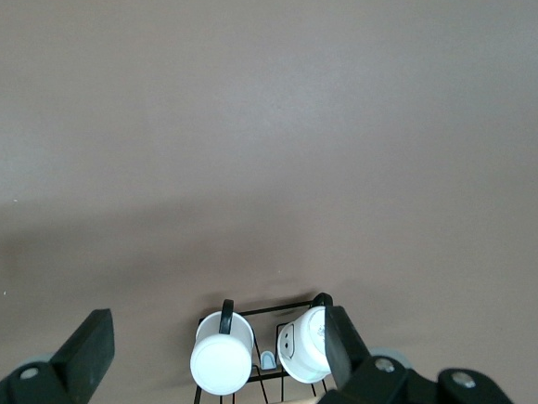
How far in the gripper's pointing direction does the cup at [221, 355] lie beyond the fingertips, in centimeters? About 32.2cm.
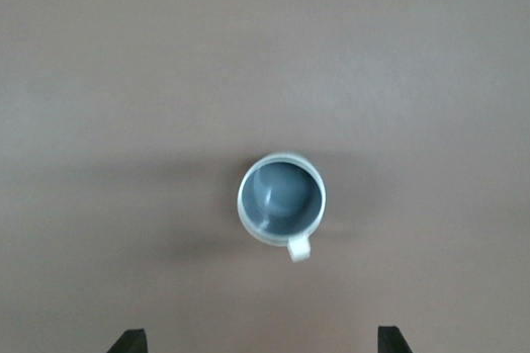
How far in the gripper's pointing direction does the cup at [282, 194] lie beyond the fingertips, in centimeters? About 29.0cm.
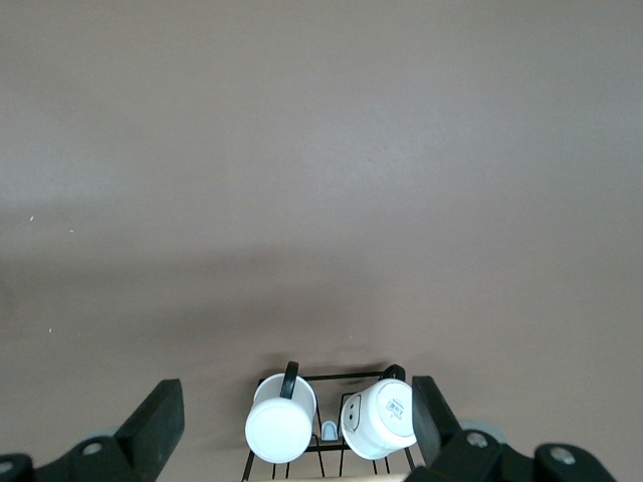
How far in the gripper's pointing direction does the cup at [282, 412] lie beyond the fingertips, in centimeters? About 32.5cm.
